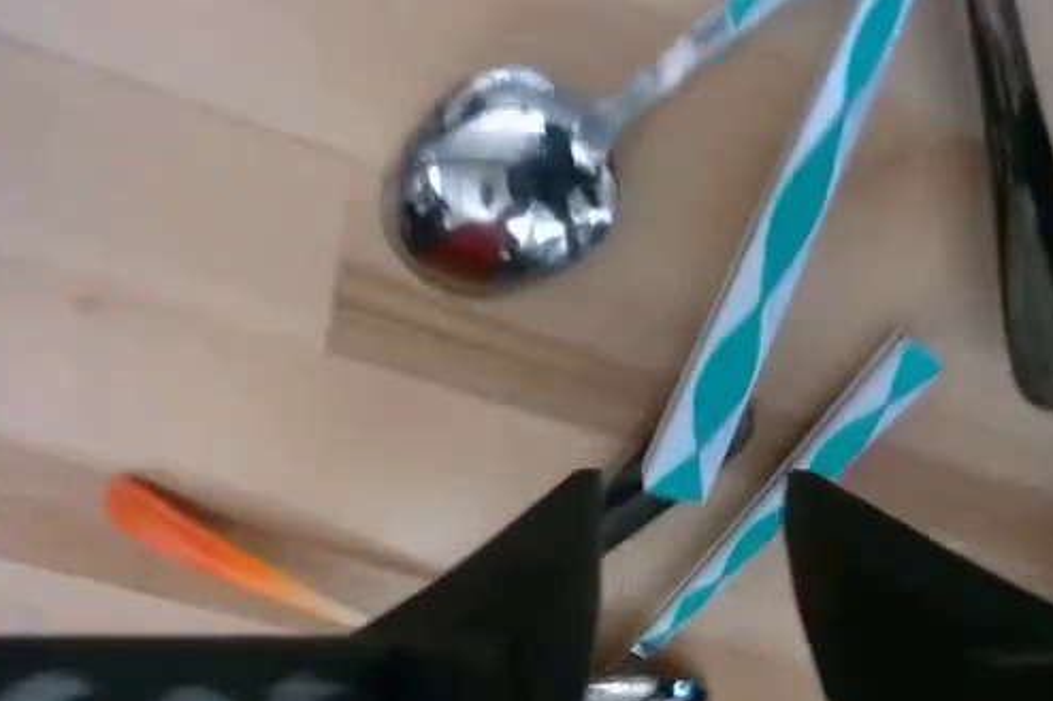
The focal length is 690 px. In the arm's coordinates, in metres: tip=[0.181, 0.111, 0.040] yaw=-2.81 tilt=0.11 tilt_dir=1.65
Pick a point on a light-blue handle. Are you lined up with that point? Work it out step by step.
Light-blue handle: at (691, 442)
Spot straight below the gripper: (687, 388)
Offset right in the picture ≈ 0.001 m
Offset up in the picture ≈ -0.013 m
Picture right, in the arm's axes = (cos(yaw), sin(yaw)) = (cos(-2.81), sin(-2.81)) = (-0.946, -0.326)
Picture up, in the arm's axes = (-sin(yaw), cos(yaw)) = (0.326, -0.946)
Move = offset right × picture right + offset up × picture up = 0.001 × (-0.946, -0.326) + (-0.013) × (0.326, -0.946) = (-0.005, 0.012) m
Goal = tip + move = (0.181, 0.111) + (-0.005, 0.012) = (0.176, 0.123) m
Length of the move = √((-0.005)² + 0.012²) = 0.013 m
Lined up (within 0.02 m)? 0.013 < 0.02, so yes
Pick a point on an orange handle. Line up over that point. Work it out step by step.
Orange handle: at (150, 518)
Spot straight below the gripper: (687, 388)
Offset right in the picture ≈ -0.127 m
Offset up in the picture ≈ -0.038 m
Picture right, in the arm's axes = (cos(yaw), sin(yaw)) = (cos(-2.81), sin(-2.81)) = (-0.946, -0.326)
Picture up, in the arm's axes = (-sin(yaw), cos(yaw)) = (0.326, -0.946)
Move = offset right × picture right + offset up × picture up = -0.127 × (-0.946, -0.326) + (-0.038) × (0.326, -0.946) = (0.108, 0.077) m
Goal = tip + move = (0.181, 0.111) + (0.108, 0.077) = (0.289, 0.188) m
Length of the move = √(0.108² + 0.077²) = 0.133 m
Lined up to begin with (within 0.02 m)? 0.133 ≥ 0.02, so no
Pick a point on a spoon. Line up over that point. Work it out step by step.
Spoon: at (501, 184)
Spot straight below the gripper: (687, 388)
Offset right in the picture ≈ -0.036 m
Offset up in the picture ≈ 0.041 m
Picture right, in the arm's axes = (cos(yaw), sin(yaw)) = (cos(-2.81), sin(-2.81)) = (-0.946, -0.326)
Picture up, in the arm's axes = (-sin(yaw), cos(yaw)) = (0.326, -0.946)
Move = offset right × picture right + offset up × picture up = -0.036 × (-0.946, -0.326) + 0.041 × (0.326, -0.946) = (0.047, -0.027) m
Goal = tip + move = (0.181, 0.111) + (0.047, -0.027) = (0.228, 0.084) m
Length of the move = √(0.047² + (-0.027)²) = 0.054 m
Lined up to begin with (within 0.02 m)? 0.054 ≥ 0.02, so no
